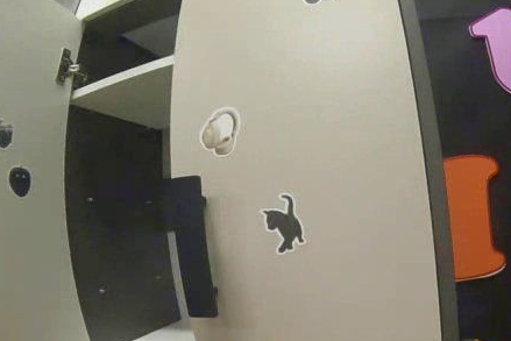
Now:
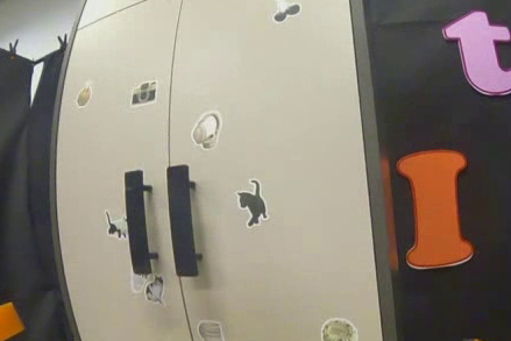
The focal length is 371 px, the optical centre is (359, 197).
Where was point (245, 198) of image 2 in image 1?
[274, 217]
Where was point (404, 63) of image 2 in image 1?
[429, 62]
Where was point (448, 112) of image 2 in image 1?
[479, 114]
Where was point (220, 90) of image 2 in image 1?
[241, 84]
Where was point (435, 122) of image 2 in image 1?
[466, 125]
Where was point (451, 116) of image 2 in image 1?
[481, 119]
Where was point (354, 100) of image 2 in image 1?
[408, 97]
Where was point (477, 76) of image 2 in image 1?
[506, 76]
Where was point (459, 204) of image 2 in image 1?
[491, 212]
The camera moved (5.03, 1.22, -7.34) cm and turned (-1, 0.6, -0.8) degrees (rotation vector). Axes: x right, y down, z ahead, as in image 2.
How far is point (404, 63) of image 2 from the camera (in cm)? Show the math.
In image 1: (429, 62)
Lens distortion: too large to triangulate
Depth by eye ≈ 90.7 cm
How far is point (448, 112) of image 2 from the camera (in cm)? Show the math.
In image 1: (479, 114)
Lens distortion: too large to triangulate
Depth by eye ≈ 89.6 cm
